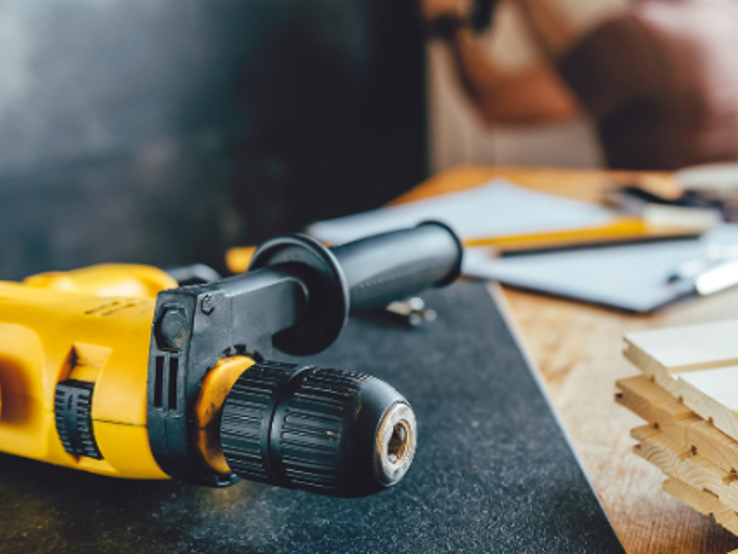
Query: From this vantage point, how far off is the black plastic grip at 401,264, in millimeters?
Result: about 642 millimetres
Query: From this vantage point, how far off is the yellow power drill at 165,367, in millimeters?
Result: about 483 millimetres
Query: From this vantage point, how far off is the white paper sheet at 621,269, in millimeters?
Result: about 871 millimetres
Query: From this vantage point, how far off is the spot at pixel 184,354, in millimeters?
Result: about 481 millimetres
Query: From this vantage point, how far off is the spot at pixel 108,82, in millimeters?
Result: about 1212 millimetres
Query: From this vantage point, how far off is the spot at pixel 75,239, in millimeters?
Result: about 1186 millimetres
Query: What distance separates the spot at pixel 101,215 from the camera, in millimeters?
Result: about 1230 millimetres
